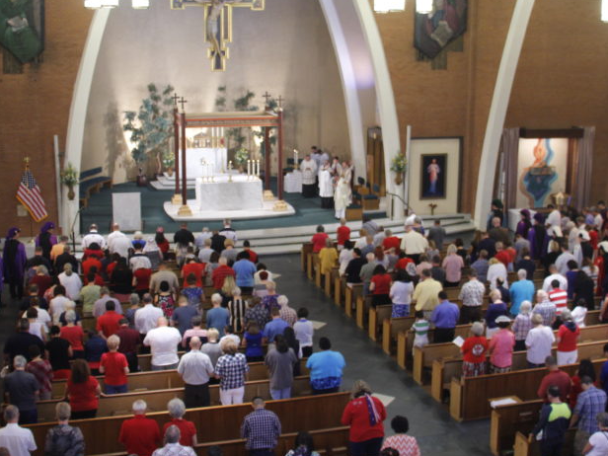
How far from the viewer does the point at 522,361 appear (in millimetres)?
9923

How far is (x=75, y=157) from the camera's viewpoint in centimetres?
1711

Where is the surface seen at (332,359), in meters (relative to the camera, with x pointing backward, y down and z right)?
(-8.54, 1.36, 0.29)

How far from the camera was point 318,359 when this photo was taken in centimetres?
852

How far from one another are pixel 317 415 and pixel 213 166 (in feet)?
50.4

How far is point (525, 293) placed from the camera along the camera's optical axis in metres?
10.8

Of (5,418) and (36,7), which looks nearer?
(5,418)

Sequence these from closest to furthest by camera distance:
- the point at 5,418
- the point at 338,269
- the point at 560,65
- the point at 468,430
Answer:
the point at 5,418 → the point at 468,430 → the point at 338,269 → the point at 560,65

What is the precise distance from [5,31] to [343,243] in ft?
25.9

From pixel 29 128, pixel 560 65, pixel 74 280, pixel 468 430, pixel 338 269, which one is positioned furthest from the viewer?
pixel 560 65

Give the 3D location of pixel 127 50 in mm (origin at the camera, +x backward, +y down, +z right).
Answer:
(-23806, -5160, -5130)

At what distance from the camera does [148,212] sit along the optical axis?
19920 millimetres

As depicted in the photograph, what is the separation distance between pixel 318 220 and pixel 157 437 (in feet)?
40.1

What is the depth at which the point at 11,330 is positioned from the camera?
41.0 feet

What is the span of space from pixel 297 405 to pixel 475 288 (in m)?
3.82

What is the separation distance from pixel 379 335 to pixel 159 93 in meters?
14.5

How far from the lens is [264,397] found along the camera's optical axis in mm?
8990

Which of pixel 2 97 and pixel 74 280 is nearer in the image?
pixel 74 280

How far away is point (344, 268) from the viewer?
13.2m

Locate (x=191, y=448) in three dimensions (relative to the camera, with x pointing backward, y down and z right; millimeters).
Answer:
(-6914, 1837, -934)

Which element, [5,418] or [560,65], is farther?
[560,65]

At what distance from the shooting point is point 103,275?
1227 centimetres

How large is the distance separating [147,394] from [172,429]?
210 centimetres
